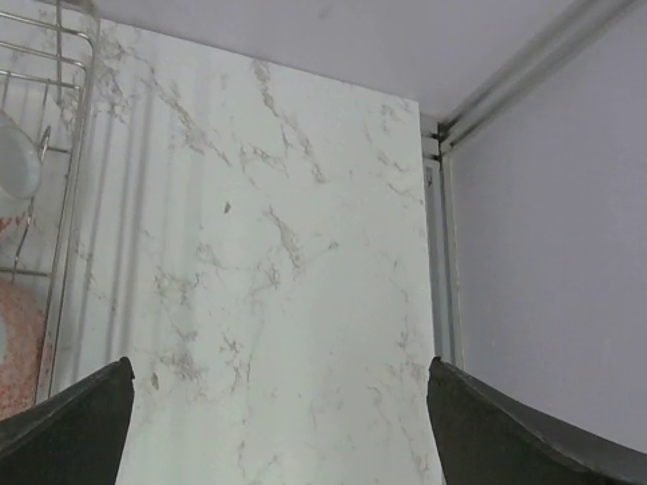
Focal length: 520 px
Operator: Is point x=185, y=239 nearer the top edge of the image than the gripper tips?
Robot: yes
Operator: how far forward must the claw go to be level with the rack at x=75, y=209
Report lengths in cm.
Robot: approximately 27.0 centimetres
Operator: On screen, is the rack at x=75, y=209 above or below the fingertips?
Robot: above
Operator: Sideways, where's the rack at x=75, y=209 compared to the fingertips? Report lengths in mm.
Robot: left by 175 millimetres
